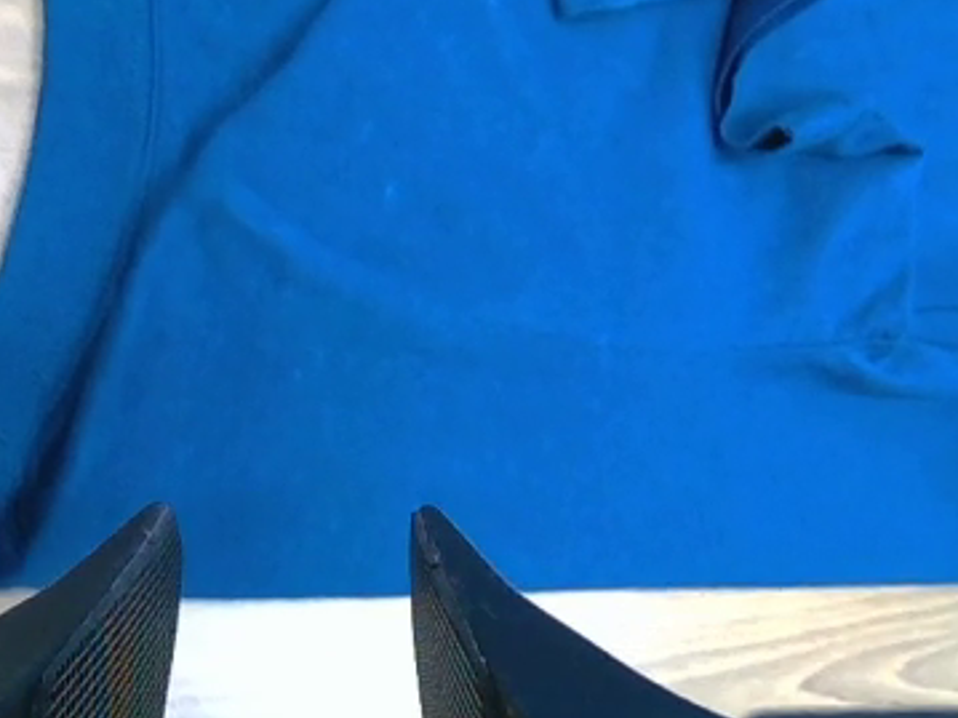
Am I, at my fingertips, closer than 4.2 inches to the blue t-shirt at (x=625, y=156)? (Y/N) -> N
